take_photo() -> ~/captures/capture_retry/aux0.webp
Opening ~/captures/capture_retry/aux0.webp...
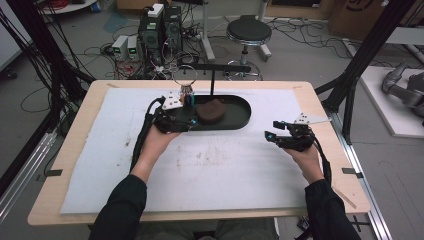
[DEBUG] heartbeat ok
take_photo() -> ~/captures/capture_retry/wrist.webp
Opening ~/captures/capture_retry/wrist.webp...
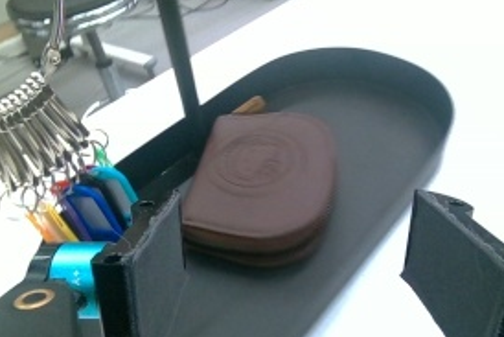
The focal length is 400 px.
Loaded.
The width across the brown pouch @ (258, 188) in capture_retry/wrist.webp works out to 3.2 inches.
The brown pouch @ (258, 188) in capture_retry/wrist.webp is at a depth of 9.0 inches.
